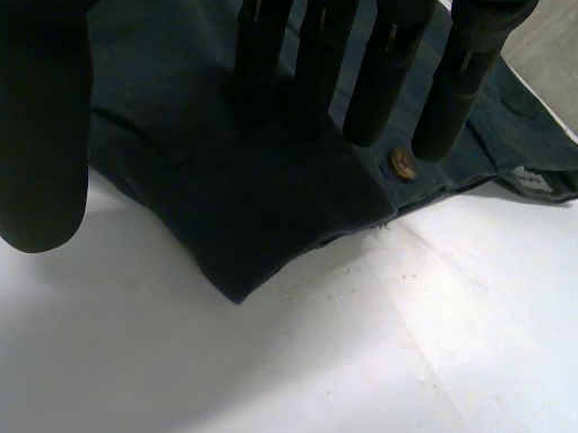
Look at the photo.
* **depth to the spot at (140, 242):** 14.2 cm
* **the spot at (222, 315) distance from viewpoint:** 14.1 cm
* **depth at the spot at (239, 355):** 13.7 cm
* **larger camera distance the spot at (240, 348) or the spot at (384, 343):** the spot at (384, 343)
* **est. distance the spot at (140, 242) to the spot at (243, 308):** 4.0 cm
